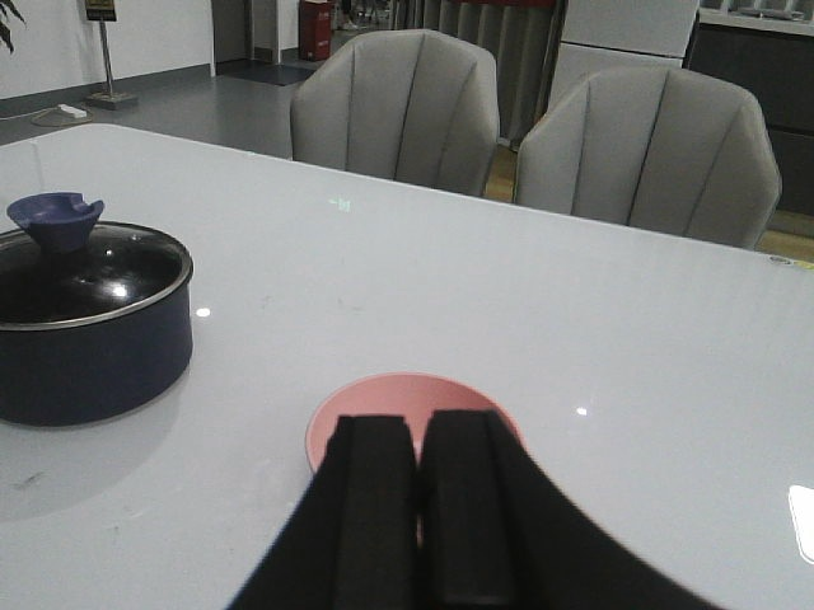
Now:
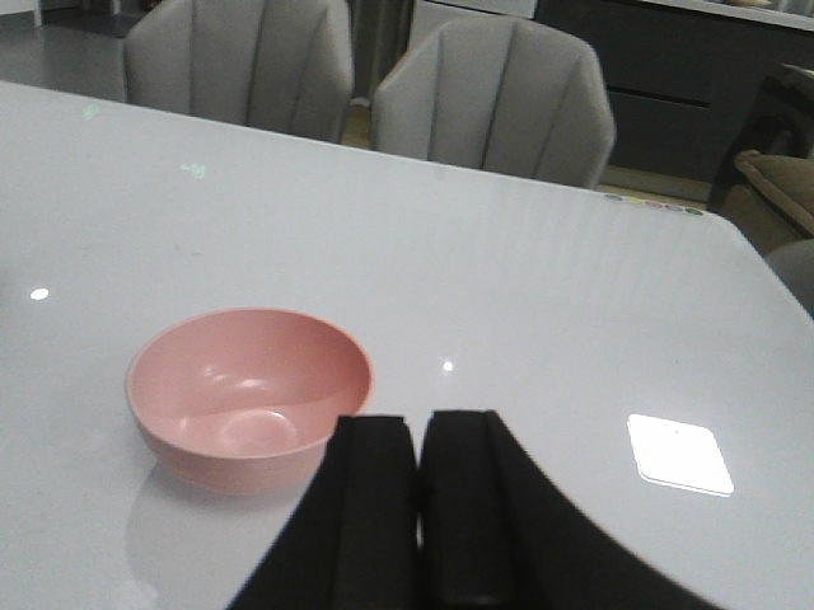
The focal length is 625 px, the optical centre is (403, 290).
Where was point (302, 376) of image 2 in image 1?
hidden
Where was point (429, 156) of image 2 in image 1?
[571, 206]
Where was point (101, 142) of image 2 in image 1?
[274, 199]
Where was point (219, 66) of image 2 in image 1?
[373, 121]
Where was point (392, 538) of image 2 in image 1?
on the gripper
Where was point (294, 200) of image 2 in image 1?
[443, 256]
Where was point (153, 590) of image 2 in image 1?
out of view
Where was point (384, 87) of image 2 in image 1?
[530, 137]
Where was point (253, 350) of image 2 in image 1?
[411, 411]
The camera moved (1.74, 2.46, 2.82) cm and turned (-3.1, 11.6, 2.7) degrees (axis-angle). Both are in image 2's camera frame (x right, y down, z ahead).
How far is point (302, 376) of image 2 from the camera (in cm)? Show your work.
Same point in image 1: hidden, so can't triangulate
Depth ≈ 40.9 cm
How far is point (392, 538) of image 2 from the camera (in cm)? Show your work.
Same point in image 1: it moves with the camera, so can't triangulate
Depth ≈ 7.9 cm
